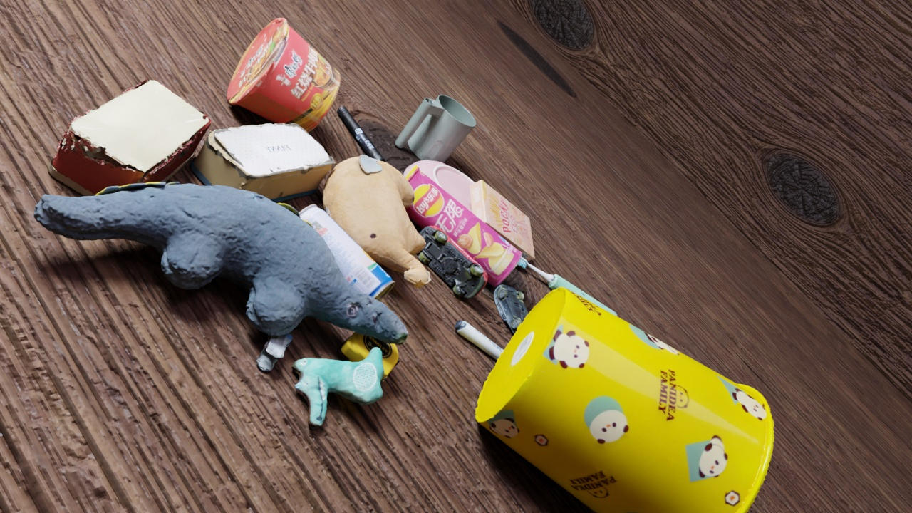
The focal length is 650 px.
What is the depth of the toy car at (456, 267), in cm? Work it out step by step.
Edges: (419, 232), (479, 291)
Real size across the view: about 11.9 cm
Apparent size = sqrt((479 - 419)^2 + (291 - 232)^2) = 84 px
Distance = focal length * real size / apparent size = 650 * 11.9 / 84 = 92.1 cm
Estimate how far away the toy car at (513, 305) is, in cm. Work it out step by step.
Edges: (496, 287), (514, 332)
Real size across the view: about 7.2 cm
Apparent size = sqrt((514 - 496)^2 + (332 - 287)^2) = 48 px
Distance = focal length * real size / apparent size = 650 * 7.2 / 48 = 97.5 cm
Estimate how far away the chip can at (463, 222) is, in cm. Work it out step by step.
Edges: (405, 170), (517, 263)
Real size across the view: about 22.0 cm
Apparent size = sqrt((517 - 405)^2 + (263 - 170)^2) = 146 px
Distance = focal length * real size / apparent size = 650 * 22.0 / 146 = 97.9 cm
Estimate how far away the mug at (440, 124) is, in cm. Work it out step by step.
Edges: (457, 101), (418, 158)
Real size across the view: about 12.3 cm
Apparent size = sqrt((457 - 418)^2 + (158 - 101)^2) = 69 px
Distance = focal length * real size / apparent size = 650 * 12.3 / 69 = 115.9 cm
